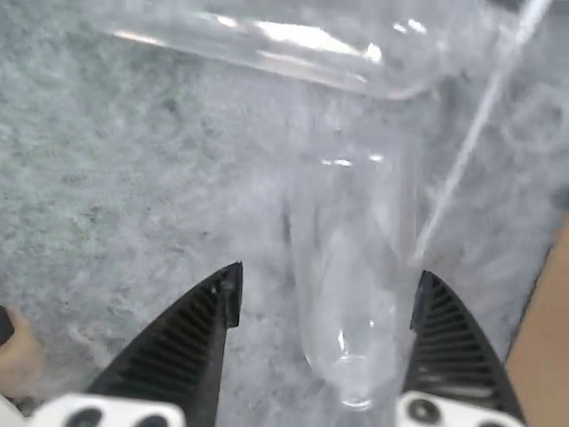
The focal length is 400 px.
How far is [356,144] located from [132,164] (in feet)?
0.261

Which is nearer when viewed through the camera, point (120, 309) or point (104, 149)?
point (104, 149)

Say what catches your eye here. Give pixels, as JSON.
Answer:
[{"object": "clear uncapped bottle", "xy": [356, 294]}]

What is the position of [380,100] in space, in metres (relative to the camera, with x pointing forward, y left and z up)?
(0.137, -0.030, 0.039)

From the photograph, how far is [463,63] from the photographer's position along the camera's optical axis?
13.4 cm

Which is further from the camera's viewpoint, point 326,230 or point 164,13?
point 326,230

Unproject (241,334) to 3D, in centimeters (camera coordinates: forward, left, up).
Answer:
(17.8, 2.3, -5.3)

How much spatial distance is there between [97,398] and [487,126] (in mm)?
143

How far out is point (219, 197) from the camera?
0.150 m

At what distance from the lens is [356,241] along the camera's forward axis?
16.2 cm

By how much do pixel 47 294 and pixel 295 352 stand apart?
0.352 ft

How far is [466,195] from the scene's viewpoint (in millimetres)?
157

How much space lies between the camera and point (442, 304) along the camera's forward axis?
0.375ft

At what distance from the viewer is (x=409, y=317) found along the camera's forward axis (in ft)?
0.591

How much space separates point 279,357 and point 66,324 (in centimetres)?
9.3

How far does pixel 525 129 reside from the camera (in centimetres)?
14.8

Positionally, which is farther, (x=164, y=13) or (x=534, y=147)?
(x=534, y=147)

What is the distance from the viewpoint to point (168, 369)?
8.9 cm
